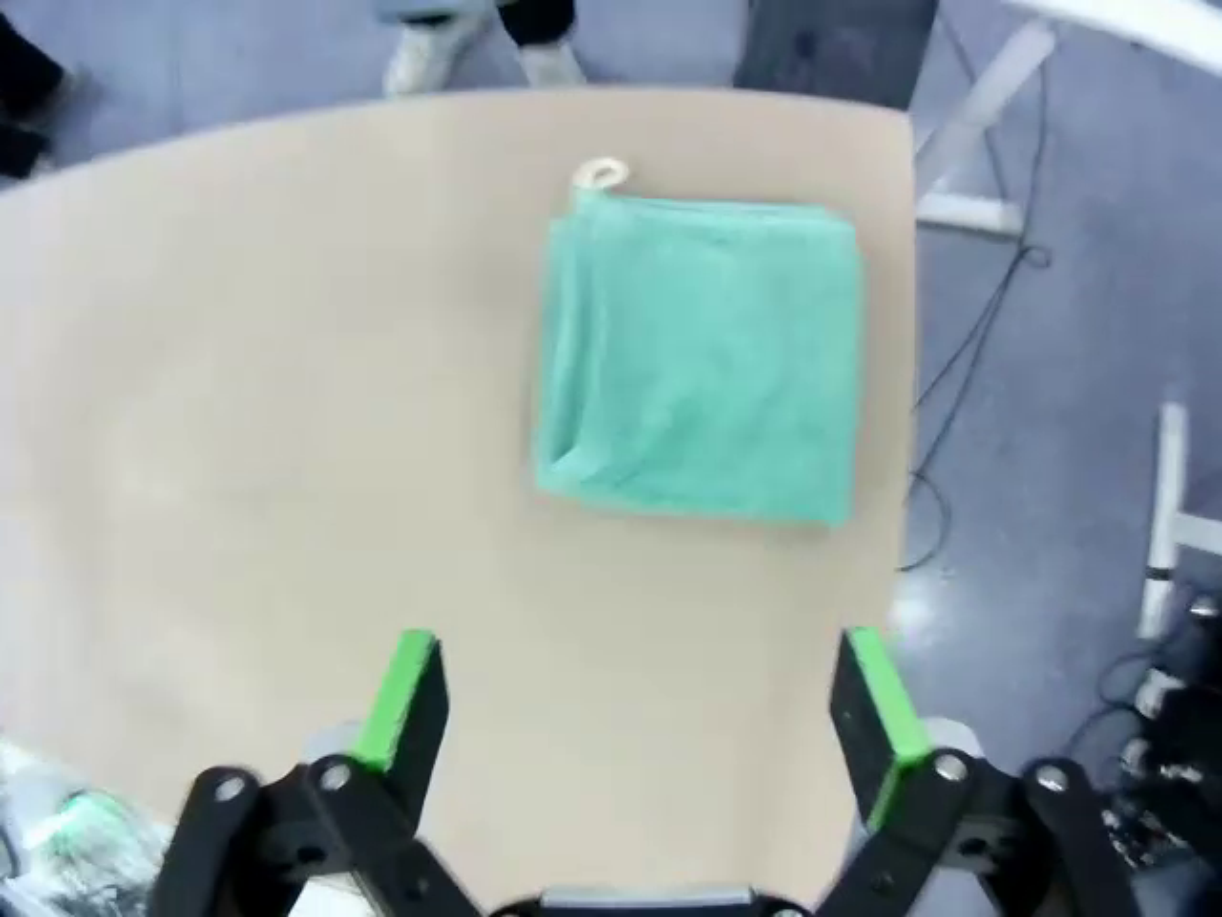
The estimated width of the green towel near (697, 362) is 181 mm.
The green towel near (697, 362) sits 360 mm from the camera.
